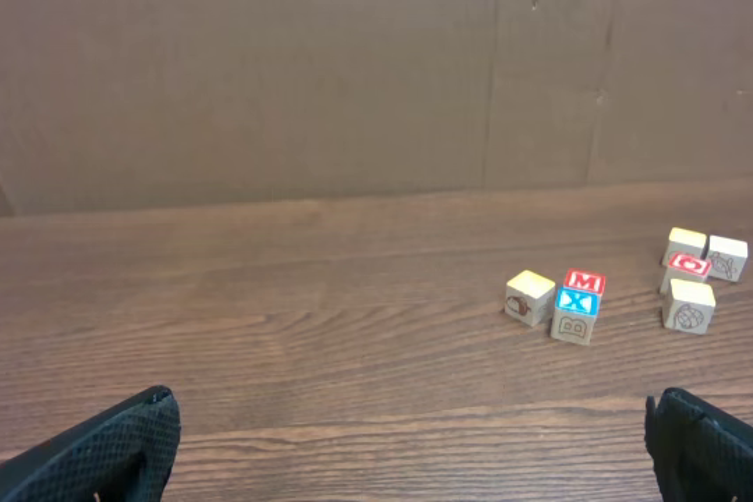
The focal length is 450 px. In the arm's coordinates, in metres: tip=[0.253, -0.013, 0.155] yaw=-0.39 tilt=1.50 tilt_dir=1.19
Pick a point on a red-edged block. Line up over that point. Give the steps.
Red-edged block: pixel (584, 280)
Where the gripper would land: below the picture
Error right in the picture ≈ 0.145 m
Error up in the picture ≈ 0.248 m
Picture right, in the arm's axes = (cos(yaw), sin(yaw)) = (cos(-0.39), sin(-0.39)) = (0.925, -0.380)
Picture up, in the arm's axes = (-sin(yaw), cos(yaw)) = (0.380, 0.925)
Move = error right × picture right + error up × picture up = 0.145 × (0.925, -0.380) + 0.248 × (0.380, 0.925) = (0.228, 0.174) m
New position = tip + move = (0.253, -0.013) + (0.228, 0.174) = (0.481, 0.161) m
Distance to move = √(0.228² + 0.174²) = 0.287 m
Already lined up (within 0.02 m)? 0.287 ≥ 0.02, so no
